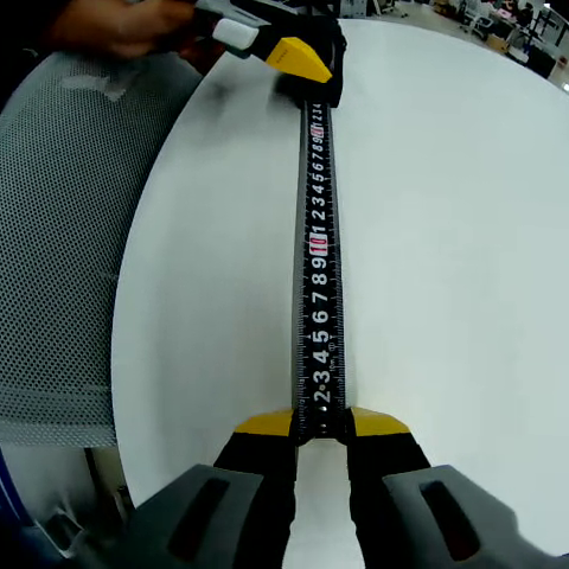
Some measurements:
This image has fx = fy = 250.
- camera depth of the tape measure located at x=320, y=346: 0.122 m
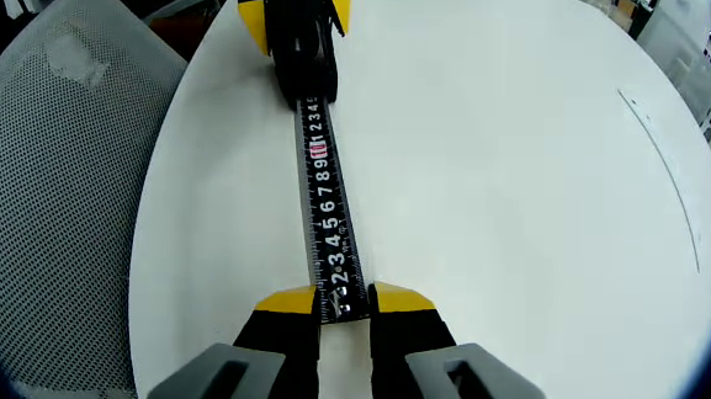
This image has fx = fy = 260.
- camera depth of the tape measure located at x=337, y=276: 0.117 m
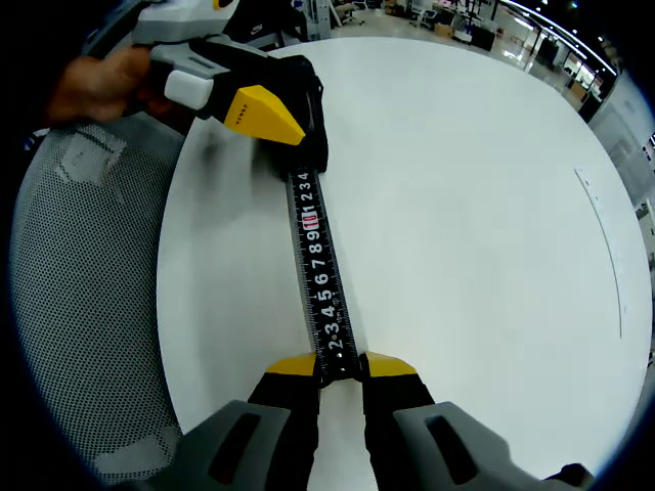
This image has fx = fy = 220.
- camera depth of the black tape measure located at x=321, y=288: 0.125 m
